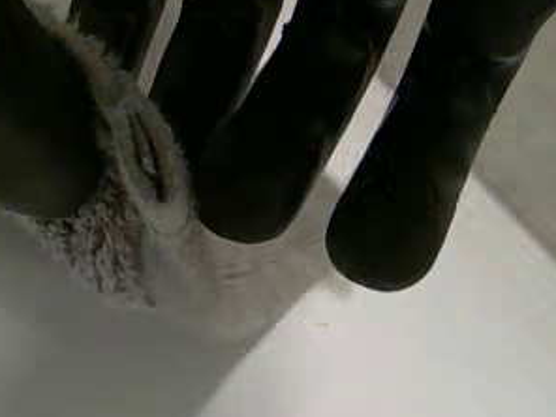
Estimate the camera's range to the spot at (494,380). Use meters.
0.428 meters
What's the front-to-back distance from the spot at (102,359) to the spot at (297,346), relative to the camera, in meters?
0.077 meters
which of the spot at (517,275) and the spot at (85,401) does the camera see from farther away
The spot at (517,275)
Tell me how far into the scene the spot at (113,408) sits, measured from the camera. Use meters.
0.238 meters
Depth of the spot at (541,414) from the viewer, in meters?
0.437 meters
